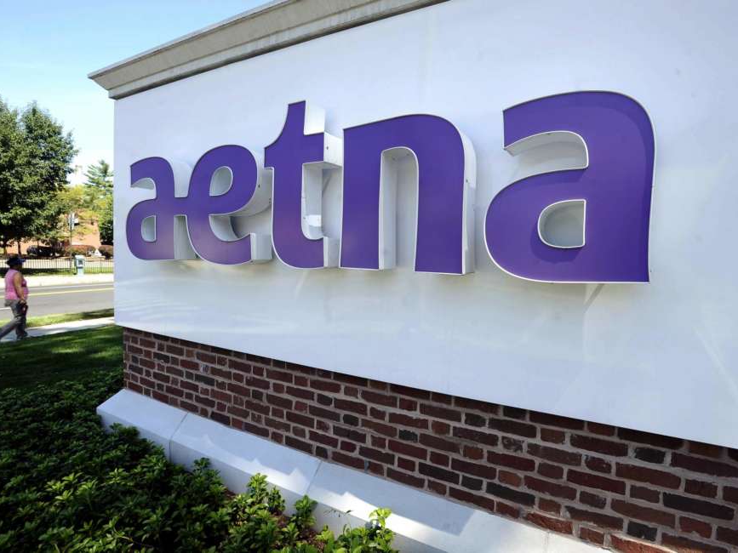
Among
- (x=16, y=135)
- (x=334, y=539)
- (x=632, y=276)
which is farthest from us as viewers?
(x=16, y=135)

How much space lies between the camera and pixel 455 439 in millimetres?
2535

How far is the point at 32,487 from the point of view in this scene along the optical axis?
2945 millimetres

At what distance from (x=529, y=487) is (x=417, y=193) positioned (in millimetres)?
1662

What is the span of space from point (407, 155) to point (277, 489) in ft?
7.90

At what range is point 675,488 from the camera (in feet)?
6.59

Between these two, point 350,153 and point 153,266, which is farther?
point 153,266

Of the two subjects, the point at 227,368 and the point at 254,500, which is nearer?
the point at 254,500

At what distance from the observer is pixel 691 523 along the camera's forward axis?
1988 mm

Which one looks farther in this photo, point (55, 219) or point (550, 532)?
point (55, 219)

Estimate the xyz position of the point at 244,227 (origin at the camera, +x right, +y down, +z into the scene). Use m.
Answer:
(-0.96, -0.38, 3.35)

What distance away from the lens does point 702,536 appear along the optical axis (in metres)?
1.97

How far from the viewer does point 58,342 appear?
824cm

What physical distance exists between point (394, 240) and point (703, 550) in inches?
80.2

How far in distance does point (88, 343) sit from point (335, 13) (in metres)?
7.92

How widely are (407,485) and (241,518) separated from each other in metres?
1.14

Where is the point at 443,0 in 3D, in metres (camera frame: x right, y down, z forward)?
(0.42, -1.56, 2.50)

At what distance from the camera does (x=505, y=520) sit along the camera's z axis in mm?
2385

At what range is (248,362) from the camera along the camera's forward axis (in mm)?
3433

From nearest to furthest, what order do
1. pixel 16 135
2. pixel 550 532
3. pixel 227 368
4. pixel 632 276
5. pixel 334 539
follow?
pixel 632 276 < pixel 550 532 < pixel 334 539 < pixel 227 368 < pixel 16 135

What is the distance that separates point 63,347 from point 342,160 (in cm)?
765

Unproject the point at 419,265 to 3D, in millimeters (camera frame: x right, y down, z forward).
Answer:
(270, -58, 2392)

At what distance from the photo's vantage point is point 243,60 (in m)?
3.42
